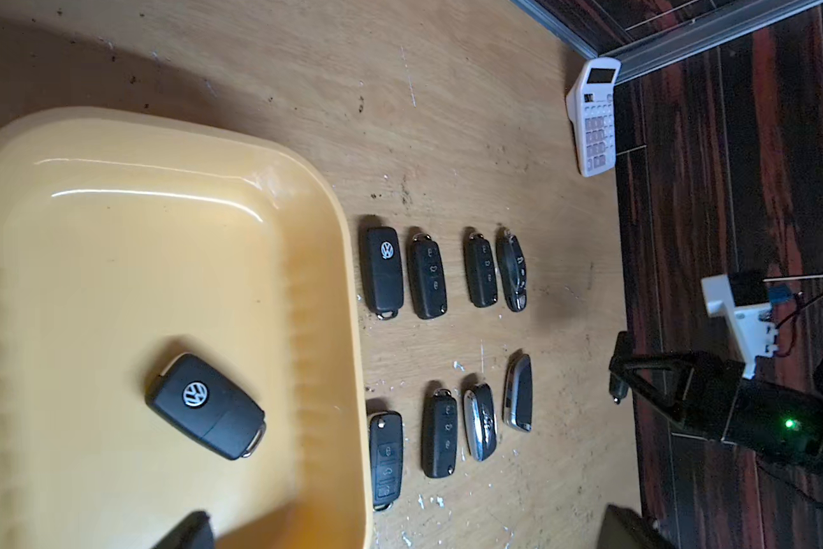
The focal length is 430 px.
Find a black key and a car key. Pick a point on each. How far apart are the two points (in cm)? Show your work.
Black key: pixel (478, 252), depth ≈ 43.2 cm
Car key: pixel (193, 398), depth ≈ 23.3 cm
Gap in the image plane ≈ 21.1 cm
Depth gap = 43.2 − 23.3 = 19.9 cm
Straight-line distance = √(gap in the image plane² + depth gap²) = √(21.1² + 19.9²) = 29.0 cm
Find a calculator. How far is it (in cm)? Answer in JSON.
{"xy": [588, 100], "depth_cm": 62.0}
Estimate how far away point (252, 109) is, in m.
0.290
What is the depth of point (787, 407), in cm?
33.1
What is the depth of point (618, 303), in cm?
72.3
